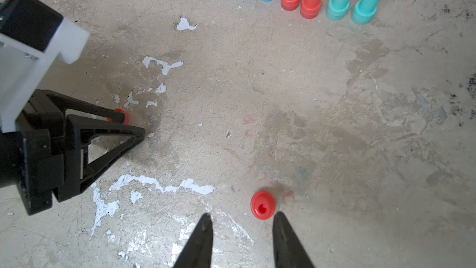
what's the forward distance to the red stamp near (262, 205) from the fingertips along the tool axis
Measure in meters. No need to be exact. 0.07
Gripper aimed at the red stamp near (262, 205), within 0.03 m? True or false? False
